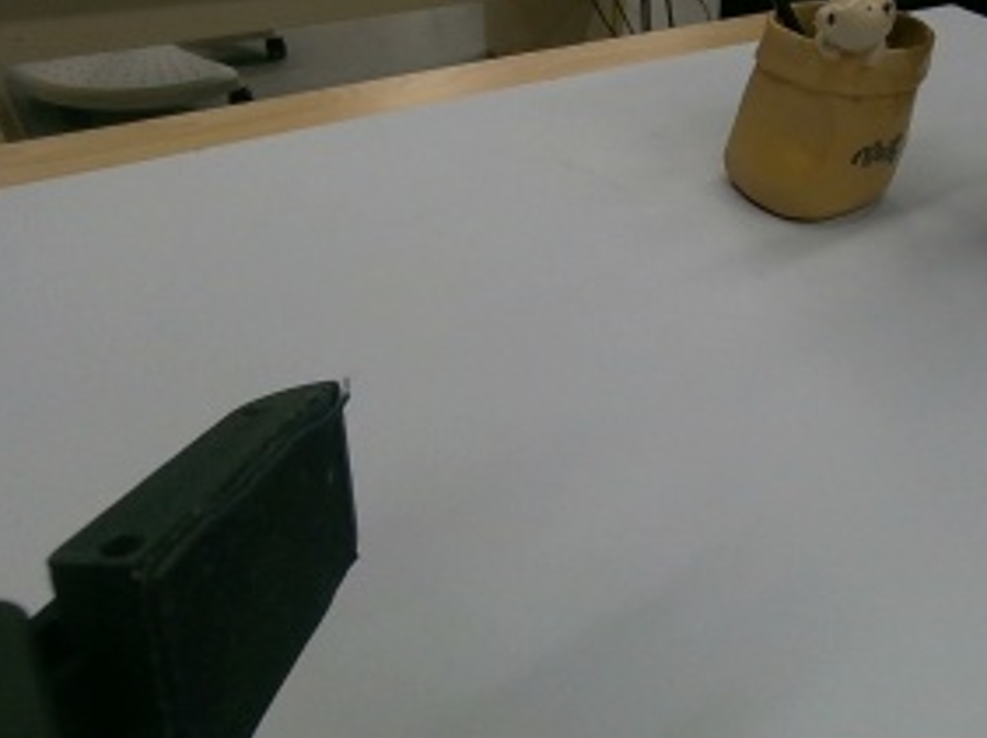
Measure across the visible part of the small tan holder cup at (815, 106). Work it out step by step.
Physical span ≈ 7.3 cm
Edges: (748, 86), (905, 133)
Span in the image = √((905 − 748)² + (133 − 86)²) = 164 px
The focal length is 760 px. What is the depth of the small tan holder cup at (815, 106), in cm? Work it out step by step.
Distance = focal length × physical span / span in the image = 760 × 7.3 / 164 = 33.8 cm
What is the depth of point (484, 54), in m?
2.147
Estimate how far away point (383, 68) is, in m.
2.010
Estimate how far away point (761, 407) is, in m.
0.258
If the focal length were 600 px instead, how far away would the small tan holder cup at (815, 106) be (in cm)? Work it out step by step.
Distance = focal length × physical span / span in the image = 600 × 7.3 / 164 = 26.7 cm
